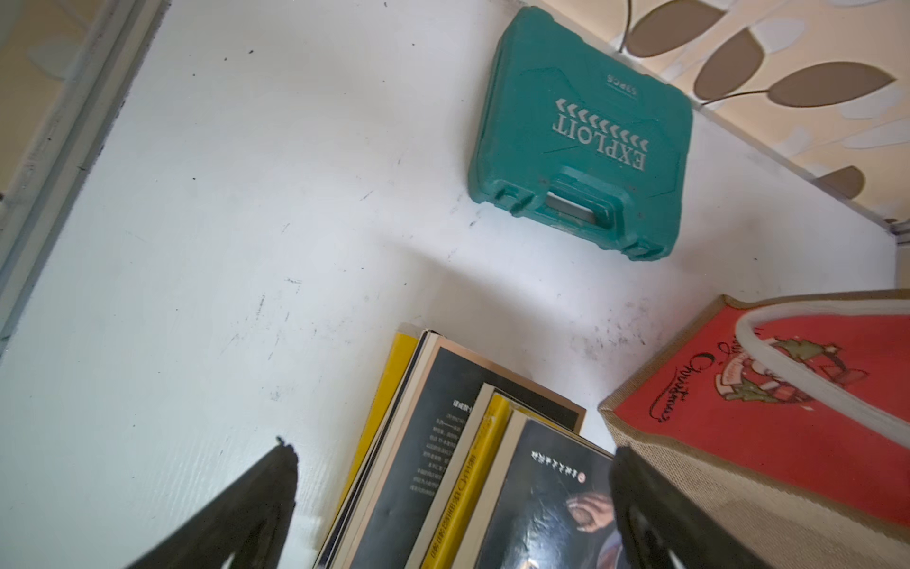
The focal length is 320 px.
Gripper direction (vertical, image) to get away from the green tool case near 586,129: down.
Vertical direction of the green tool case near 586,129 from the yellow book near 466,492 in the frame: up
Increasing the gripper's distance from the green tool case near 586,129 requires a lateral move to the left.
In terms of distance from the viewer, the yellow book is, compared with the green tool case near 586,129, closer.
